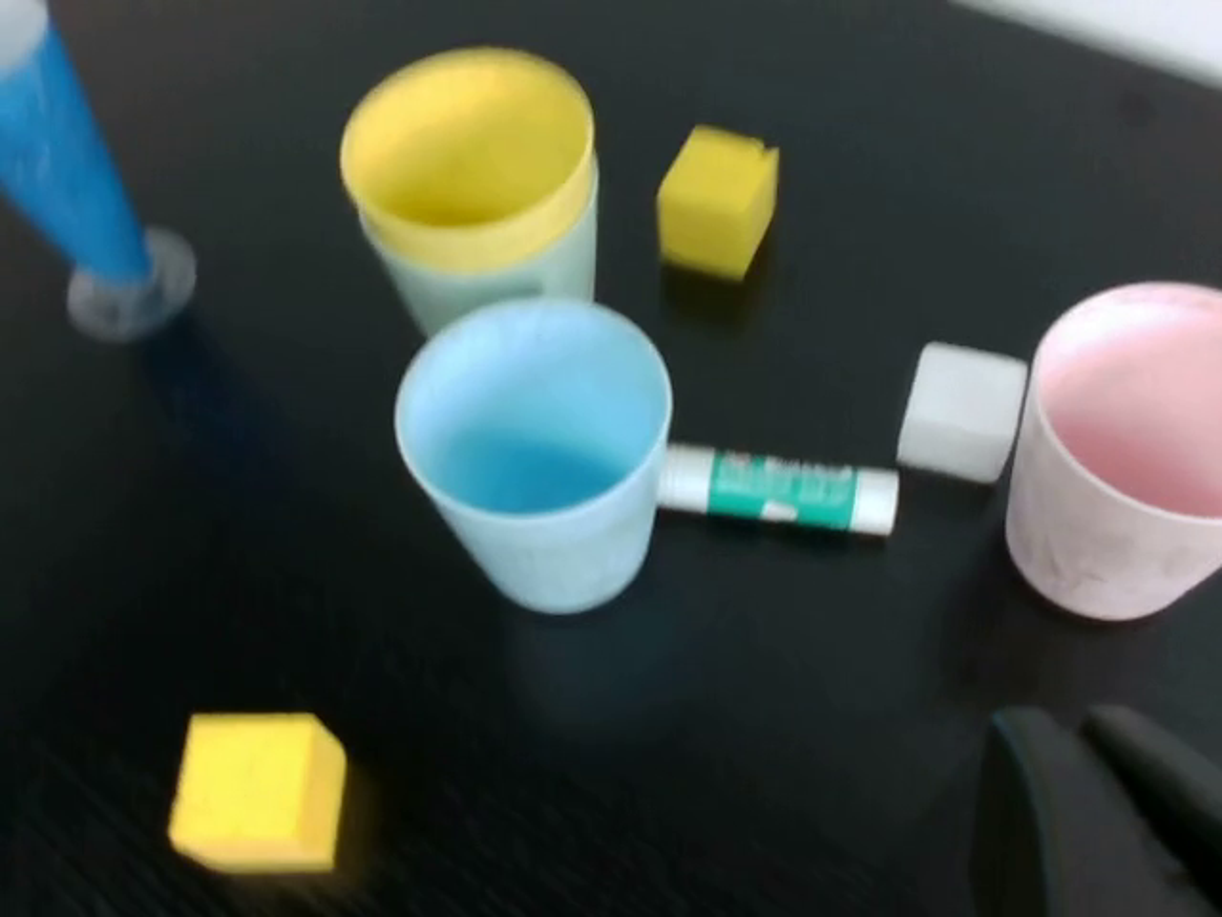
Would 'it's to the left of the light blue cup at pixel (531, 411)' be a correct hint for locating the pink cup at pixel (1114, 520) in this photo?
No

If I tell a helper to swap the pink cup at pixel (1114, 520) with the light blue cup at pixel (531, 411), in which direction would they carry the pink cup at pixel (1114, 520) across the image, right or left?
Left

